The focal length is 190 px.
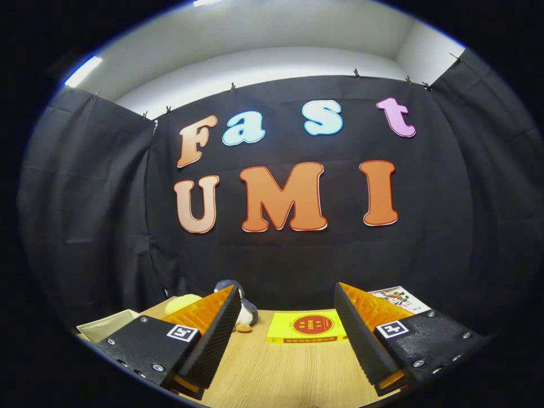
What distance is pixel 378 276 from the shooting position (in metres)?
0.637

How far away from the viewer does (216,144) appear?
0.927 m

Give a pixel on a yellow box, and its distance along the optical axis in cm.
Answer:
[308,327], 43.6 cm

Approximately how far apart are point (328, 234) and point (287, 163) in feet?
1.284

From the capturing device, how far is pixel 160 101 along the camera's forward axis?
4.131ft

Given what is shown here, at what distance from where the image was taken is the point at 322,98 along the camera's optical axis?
2.591 ft

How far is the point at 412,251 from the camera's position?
2.000 feet

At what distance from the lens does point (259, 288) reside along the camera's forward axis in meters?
0.766

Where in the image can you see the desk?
(279, 374)

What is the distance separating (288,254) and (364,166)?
538 millimetres

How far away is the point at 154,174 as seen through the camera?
1.041 metres

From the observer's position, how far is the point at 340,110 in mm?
756

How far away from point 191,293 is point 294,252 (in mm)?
723

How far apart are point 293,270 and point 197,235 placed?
518 mm

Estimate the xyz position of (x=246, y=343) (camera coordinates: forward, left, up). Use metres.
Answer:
(0.407, 0.090, -0.481)

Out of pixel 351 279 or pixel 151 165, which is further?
pixel 151 165

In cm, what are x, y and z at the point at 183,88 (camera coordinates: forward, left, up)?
(119.6, 80.7, 117.3)

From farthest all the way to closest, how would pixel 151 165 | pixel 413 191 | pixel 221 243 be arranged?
pixel 151 165 → pixel 221 243 → pixel 413 191

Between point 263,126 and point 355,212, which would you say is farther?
point 263,126
